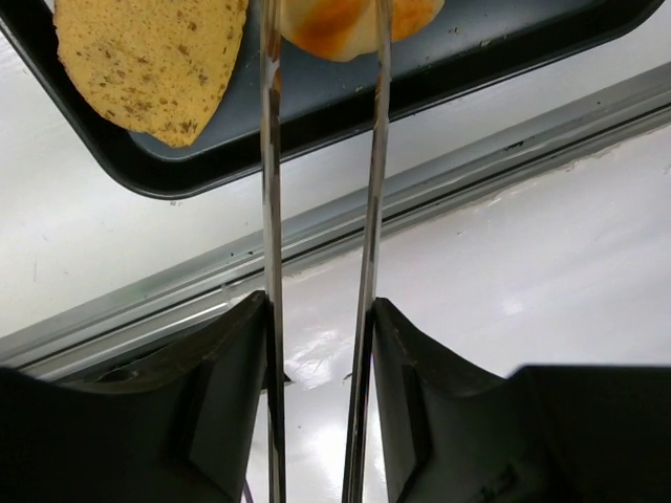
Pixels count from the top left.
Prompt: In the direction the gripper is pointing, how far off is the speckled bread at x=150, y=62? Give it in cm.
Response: 11.9 centimetres from the fingertips.

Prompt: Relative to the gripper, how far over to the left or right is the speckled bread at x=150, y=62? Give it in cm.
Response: 8.7 centimetres left to line up with the speckled bread at x=150, y=62.

